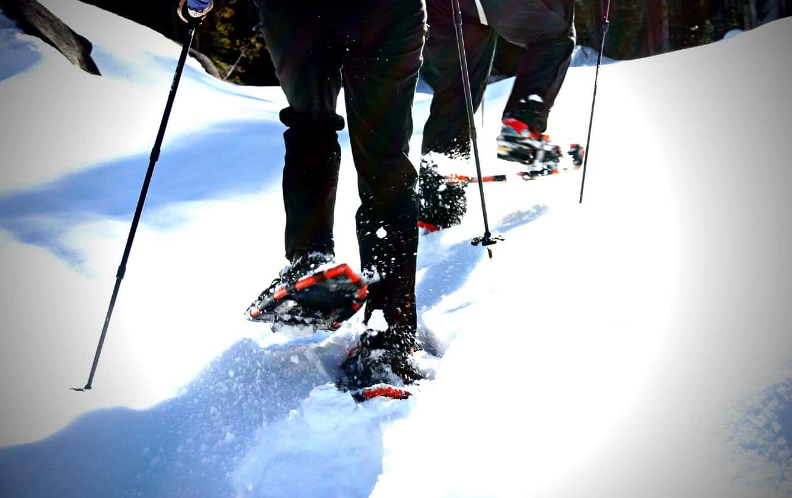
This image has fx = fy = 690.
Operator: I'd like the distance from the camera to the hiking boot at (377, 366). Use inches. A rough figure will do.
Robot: ~70 in.
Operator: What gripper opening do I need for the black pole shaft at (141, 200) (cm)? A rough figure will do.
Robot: ~2 cm.
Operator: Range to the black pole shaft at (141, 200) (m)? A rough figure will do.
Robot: ~1.94 m.
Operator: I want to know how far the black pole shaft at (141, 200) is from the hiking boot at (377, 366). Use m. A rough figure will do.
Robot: ~0.81 m.
